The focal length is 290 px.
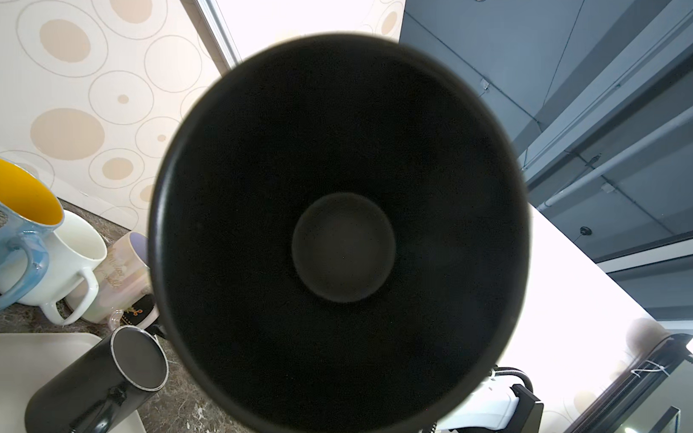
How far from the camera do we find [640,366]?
732 mm

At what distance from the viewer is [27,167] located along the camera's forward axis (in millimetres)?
468

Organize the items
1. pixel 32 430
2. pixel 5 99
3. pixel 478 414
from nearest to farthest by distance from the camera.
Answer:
pixel 32 430 → pixel 478 414 → pixel 5 99

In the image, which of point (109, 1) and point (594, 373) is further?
point (594, 373)

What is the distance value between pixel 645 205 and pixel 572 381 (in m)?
2.74

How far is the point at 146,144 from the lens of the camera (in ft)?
1.96

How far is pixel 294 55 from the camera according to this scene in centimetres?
7.6

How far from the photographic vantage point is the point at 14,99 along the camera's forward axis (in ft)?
1.32

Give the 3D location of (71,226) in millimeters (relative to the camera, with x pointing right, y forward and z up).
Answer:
(-379, 363, -13)

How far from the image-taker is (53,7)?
374 mm

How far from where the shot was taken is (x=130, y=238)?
0.41m

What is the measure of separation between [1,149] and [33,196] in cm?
26.3

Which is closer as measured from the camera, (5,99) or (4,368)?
(4,368)

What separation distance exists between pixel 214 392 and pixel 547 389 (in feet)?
3.04

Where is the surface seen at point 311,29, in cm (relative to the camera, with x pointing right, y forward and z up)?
(-8.6, 69.1, 41.3)

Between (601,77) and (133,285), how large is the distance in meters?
2.74

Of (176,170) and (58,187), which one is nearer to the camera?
(176,170)

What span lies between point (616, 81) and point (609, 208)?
1346mm

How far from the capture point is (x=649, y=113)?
2.25 meters

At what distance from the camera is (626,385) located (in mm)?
715

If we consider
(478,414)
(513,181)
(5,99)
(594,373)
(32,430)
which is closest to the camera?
(513,181)

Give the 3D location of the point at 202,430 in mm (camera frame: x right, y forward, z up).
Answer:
(-37, 68, -51)

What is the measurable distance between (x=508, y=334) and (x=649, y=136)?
94.35 inches
